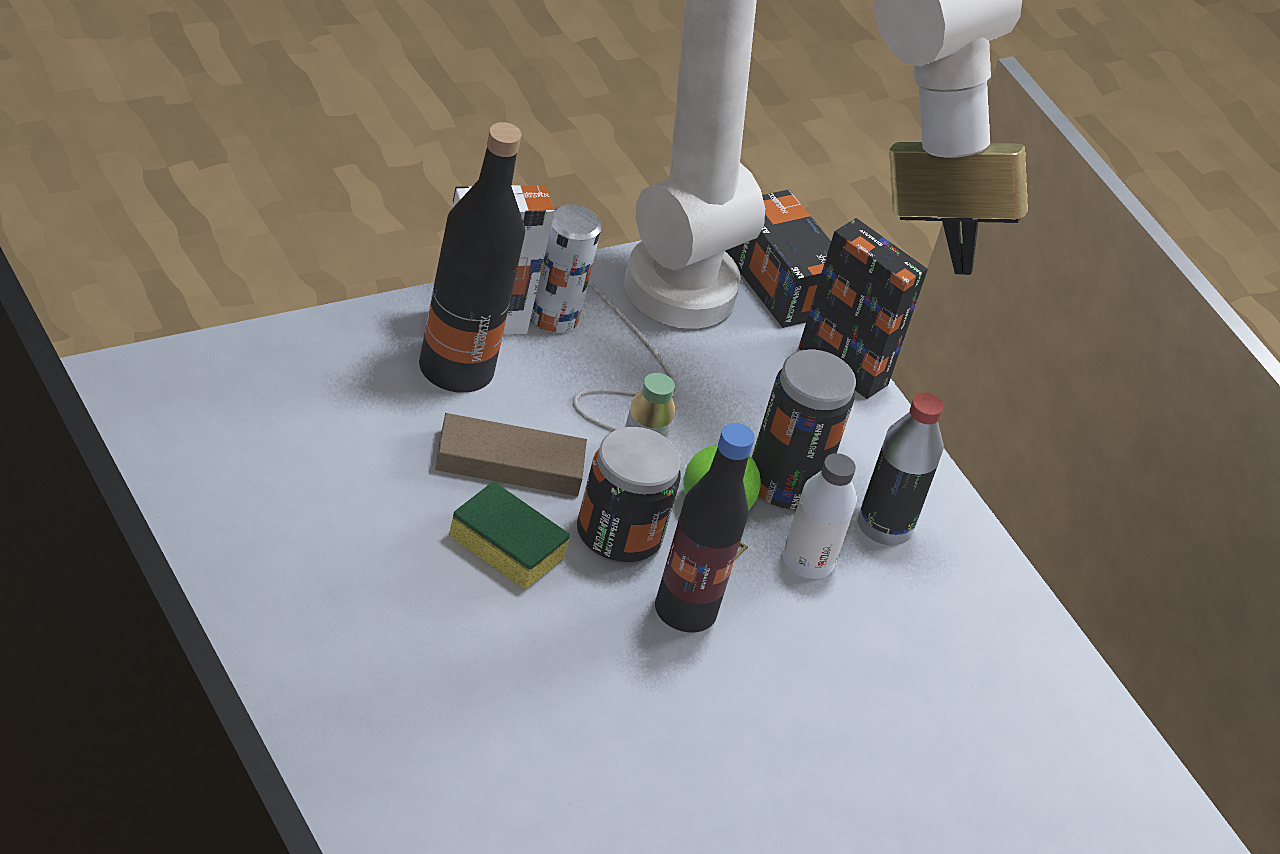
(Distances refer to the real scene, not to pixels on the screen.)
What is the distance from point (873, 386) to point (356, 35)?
173.6 cm

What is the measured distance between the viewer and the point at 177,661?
6.972ft

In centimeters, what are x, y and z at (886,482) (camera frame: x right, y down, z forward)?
(23.6, 5.3, 300.5)

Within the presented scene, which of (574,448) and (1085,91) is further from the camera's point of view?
(1085,91)

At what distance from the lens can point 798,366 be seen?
2.986 metres

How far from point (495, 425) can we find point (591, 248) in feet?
0.697

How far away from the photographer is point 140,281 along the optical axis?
166.24 inches

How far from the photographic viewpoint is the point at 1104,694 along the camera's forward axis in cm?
296.5

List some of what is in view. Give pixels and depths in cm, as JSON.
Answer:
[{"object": "jar", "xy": [802, 423], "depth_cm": 297.7}]

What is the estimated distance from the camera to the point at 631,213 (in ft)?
14.844

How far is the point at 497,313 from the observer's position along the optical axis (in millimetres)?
3032

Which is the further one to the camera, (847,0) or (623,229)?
(847,0)

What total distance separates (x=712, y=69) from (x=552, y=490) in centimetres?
44.0

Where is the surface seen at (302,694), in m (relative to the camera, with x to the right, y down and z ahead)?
(-0.299, 0.237, 2.775)

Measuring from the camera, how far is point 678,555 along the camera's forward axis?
2.867m

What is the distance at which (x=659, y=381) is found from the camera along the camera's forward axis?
118.70 inches

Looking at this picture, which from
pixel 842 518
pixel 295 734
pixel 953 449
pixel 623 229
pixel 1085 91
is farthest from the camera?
pixel 1085 91

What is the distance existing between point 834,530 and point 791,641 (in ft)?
0.371
